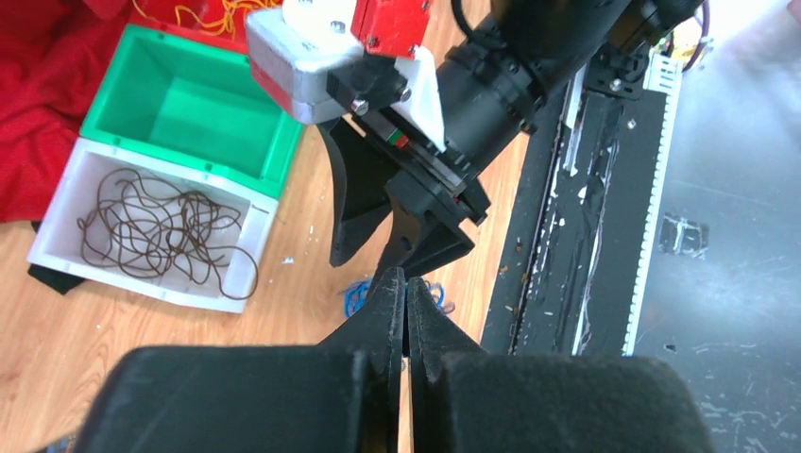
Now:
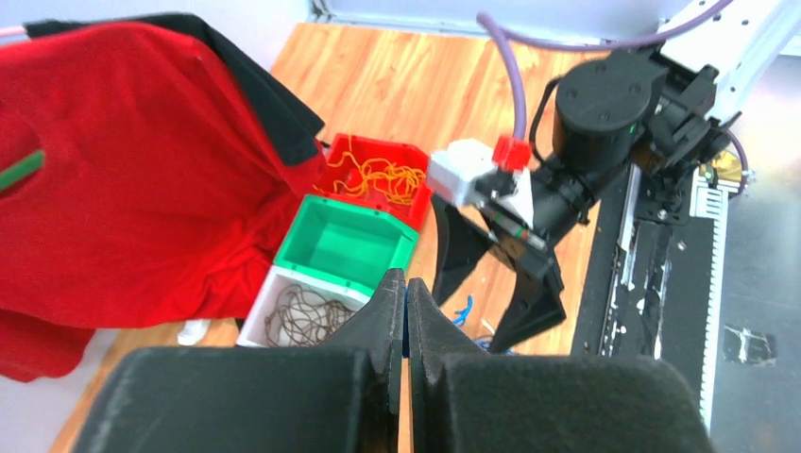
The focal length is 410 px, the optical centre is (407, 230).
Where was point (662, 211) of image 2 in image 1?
[616, 81]
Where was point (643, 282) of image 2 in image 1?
[587, 167]
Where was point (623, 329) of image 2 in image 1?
[562, 222]
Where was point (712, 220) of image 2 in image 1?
[664, 95]
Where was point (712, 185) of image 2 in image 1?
[667, 53]
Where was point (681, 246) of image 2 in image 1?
[631, 125]
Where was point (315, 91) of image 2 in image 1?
out of view
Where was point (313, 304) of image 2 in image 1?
[160, 197]
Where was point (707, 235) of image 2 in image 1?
[658, 112]
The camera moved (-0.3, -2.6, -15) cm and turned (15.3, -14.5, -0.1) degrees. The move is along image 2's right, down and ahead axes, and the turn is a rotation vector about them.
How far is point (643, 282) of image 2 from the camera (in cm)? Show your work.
In image 1: (587, 167)
Lens distortion: small
With the camera's turn undone = (587, 167) rotated by (-15.3, 14.5, 0.1) degrees = (728, 277)
Shift in x = 728 - 643 = 85 px
Pixels from centre = 728 - 407 = 321 px
Depth = (focal length × move right - pixels from centre × move ahead) / shift = (410 × (-0.3) - 321 × (-15)) / 85 = (-123 - (-4815)) / 85 = 4692 / 85 = 55.2 cm
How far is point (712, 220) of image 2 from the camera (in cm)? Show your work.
In image 1: (664, 95)
Lens distortion: small
With the camera's turn undone = (664, 95) rotated by (-15.3, 14.5, 0.1) degrees = (818, 194)
Shift in x = 818 - 712 = 106 px
Pixels from centre = 818 - 407 = 411 px
Depth = (focal length × move right - pixels from centre × move ahead) / shift = (410 × (-0.3) - 411 × (-15)) / 106 = (-123 - (-6165)) / 106 = 6042 / 106 = 57.0 cm
